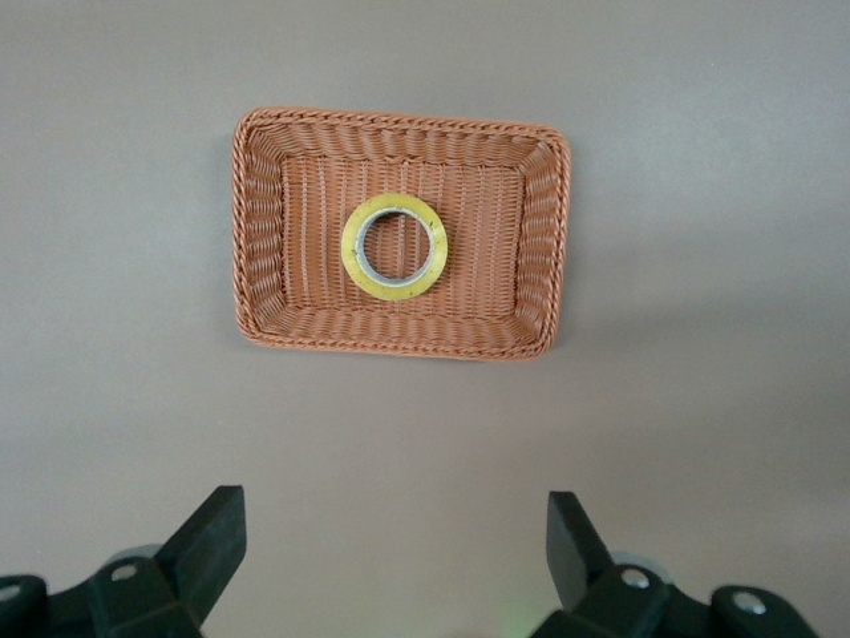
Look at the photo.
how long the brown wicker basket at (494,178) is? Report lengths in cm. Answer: Approximately 34.5 centimeters.
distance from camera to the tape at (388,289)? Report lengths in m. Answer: Approximately 0.553 meters.
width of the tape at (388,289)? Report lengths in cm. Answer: Approximately 11.1 centimeters.
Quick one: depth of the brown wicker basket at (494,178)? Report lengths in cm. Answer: Approximately 58.1 centimeters.
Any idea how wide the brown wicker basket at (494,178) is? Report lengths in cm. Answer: Approximately 24.4 centimeters.
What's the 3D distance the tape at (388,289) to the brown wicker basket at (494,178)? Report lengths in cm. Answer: Approximately 17.5 centimeters.
